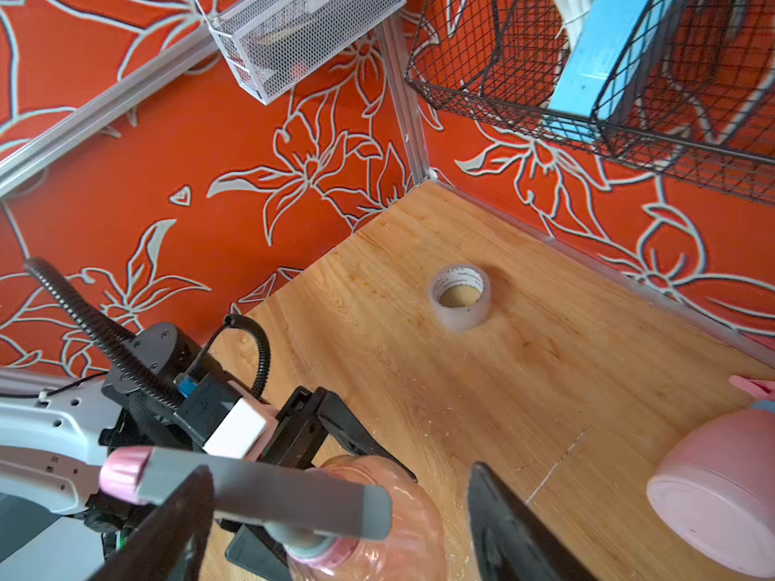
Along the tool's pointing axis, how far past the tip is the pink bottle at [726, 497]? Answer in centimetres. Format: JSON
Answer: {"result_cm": 10.5}
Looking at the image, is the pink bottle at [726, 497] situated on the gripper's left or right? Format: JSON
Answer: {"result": "right"}
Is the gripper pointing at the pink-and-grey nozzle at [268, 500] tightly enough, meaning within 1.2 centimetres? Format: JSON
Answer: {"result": false}
